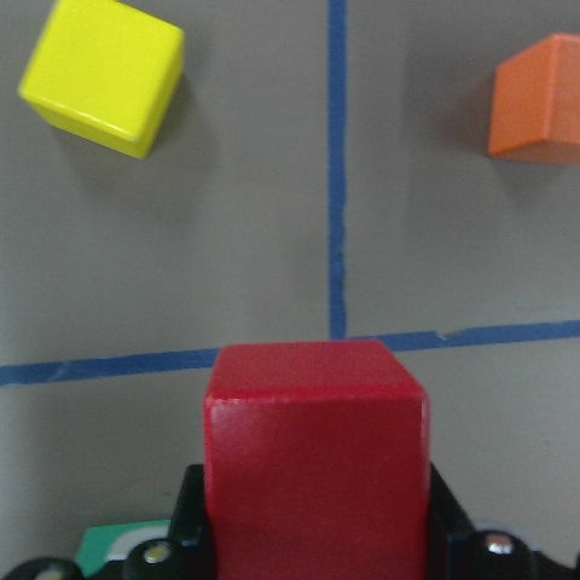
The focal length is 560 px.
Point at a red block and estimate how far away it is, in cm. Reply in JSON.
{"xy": [318, 441], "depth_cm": 12.1}
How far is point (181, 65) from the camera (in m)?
0.251
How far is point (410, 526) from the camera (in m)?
0.126
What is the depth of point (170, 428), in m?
0.282
